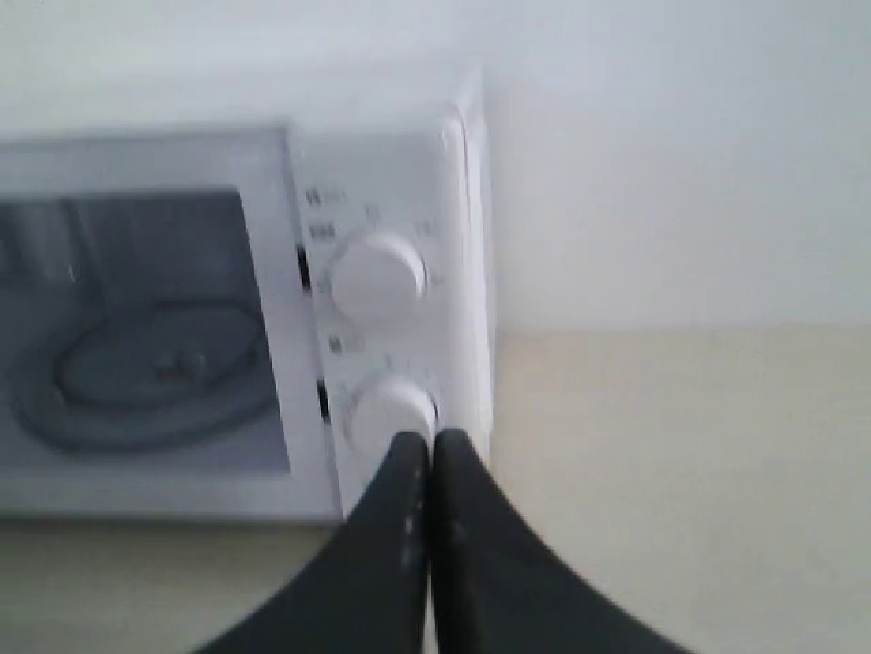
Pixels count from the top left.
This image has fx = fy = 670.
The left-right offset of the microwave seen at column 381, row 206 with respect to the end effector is 22 mm left.
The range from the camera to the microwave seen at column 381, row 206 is 325 mm.
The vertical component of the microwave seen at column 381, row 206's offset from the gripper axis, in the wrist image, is 1 mm up.
